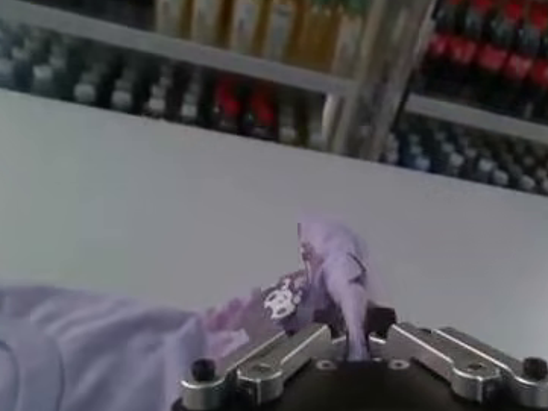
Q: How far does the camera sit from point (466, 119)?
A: ~43.4 in
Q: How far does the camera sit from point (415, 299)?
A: ~15.7 in
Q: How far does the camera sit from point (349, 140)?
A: ~43.5 in
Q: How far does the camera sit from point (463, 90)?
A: ~43.4 in
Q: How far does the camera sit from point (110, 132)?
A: ~19.6 in
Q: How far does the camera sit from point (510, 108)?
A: ~44.4 in
